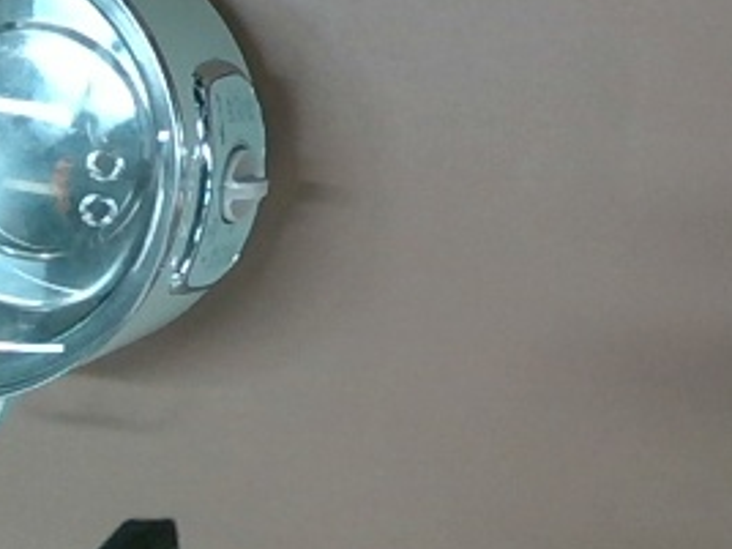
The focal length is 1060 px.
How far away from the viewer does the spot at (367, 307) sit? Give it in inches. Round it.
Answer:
Depth: 26 inches.
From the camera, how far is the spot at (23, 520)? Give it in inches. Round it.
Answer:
I'd estimate 29 inches.
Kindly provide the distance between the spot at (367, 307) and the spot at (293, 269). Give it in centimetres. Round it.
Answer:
Approximately 5 centimetres.
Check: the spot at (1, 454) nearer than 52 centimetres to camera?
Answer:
Nope.
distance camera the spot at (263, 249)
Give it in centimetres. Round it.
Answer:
Around 67 centimetres.
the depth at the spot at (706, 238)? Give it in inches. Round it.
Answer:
The camera is 24 inches from the spot at (706, 238).
